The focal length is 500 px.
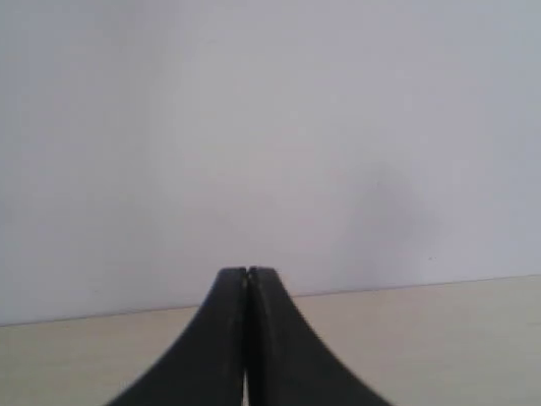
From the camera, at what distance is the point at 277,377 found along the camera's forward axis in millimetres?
76

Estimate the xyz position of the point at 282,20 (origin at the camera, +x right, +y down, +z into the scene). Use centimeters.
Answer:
(1.5, -23.9, 64.5)

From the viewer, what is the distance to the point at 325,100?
0.697 meters

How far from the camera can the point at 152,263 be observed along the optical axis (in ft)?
2.381

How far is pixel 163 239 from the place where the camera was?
717mm

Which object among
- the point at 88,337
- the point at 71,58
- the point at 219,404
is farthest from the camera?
the point at 88,337

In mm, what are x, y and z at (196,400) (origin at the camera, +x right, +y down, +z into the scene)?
(-10, 26, 67)

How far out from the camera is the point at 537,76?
76.2 cm

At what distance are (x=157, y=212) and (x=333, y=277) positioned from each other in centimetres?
29.5

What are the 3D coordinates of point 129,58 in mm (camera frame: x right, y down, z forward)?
(-179, -183, 619)

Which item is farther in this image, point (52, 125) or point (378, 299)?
point (378, 299)

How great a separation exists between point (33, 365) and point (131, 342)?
11.9 centimetres

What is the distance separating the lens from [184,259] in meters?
0.736

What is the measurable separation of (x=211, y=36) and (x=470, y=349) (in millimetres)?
510

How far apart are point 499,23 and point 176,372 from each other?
77.6 centimetres

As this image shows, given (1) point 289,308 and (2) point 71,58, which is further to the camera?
(2) point 71,58

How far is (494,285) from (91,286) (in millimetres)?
627

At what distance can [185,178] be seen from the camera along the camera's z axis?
69.2 cm

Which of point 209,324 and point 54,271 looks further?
point 54,271

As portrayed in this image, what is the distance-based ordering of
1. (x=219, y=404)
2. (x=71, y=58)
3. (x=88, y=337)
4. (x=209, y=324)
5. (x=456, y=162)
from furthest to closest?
(x=456, y=162) > (x=88, y=337) > (x=71, y=58) > (x=209, y=324) > (x=219, y=404)

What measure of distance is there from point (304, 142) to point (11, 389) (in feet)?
1.548

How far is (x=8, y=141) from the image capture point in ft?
2.046

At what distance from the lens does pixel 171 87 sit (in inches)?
25.30
